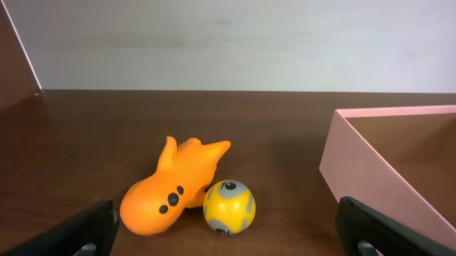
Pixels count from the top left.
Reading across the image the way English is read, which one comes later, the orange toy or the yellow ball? the yellow ball
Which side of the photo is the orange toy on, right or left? left
